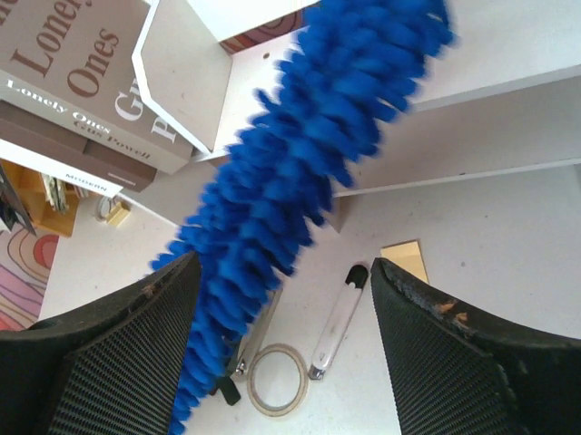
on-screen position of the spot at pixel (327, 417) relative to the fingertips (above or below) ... below
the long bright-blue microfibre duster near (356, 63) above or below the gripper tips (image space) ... above
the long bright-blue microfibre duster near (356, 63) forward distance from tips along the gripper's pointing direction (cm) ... 8
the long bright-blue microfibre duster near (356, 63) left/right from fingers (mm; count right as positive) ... 32
